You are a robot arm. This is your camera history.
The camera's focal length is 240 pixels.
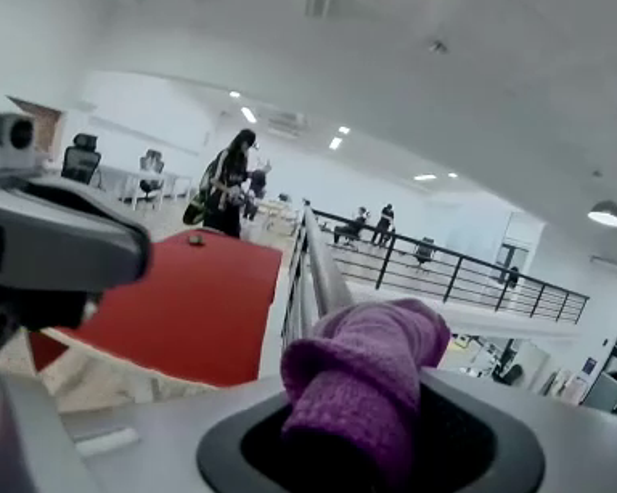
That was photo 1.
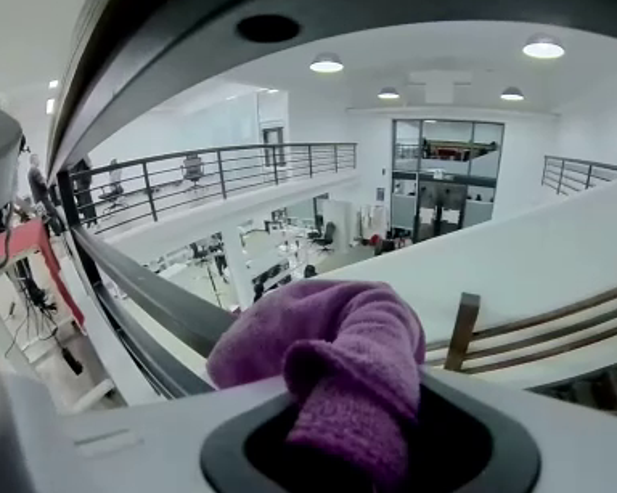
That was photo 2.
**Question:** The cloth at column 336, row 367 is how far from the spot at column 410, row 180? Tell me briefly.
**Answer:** Close to 7.98 m.

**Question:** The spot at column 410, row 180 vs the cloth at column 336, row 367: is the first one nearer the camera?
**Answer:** no

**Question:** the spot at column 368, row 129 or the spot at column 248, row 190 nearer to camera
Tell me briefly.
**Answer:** Looks like the spot at column 248, row 190.

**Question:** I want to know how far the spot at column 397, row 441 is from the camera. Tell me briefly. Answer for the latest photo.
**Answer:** The spot at column 397, row 441 sits about 0.07 m away.

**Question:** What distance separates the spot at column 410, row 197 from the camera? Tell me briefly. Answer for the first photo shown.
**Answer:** Maybe 7.45 m.

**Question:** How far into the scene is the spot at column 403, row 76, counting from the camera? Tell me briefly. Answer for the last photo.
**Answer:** 5.12 m, roughly.

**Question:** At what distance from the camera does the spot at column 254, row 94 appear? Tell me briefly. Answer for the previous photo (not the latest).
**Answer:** I'd say 2.73 m.

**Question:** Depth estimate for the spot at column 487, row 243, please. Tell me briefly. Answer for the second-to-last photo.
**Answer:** That's 4.67 m.

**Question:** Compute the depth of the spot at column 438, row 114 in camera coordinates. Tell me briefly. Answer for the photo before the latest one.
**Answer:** I'd estimate 2.58 m.

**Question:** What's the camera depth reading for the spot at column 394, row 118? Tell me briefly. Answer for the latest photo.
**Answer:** Around 6.59 m.

